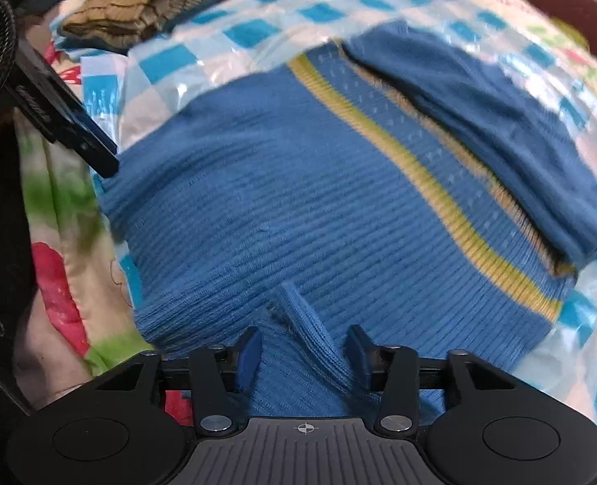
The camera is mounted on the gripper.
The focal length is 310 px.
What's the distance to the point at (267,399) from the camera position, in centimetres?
~13.9 centimetres
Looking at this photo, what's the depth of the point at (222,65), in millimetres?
~282 millimetres
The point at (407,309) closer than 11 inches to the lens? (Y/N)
Y
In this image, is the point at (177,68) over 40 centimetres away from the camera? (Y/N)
N
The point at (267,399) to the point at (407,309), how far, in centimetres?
~9.2 centimetres
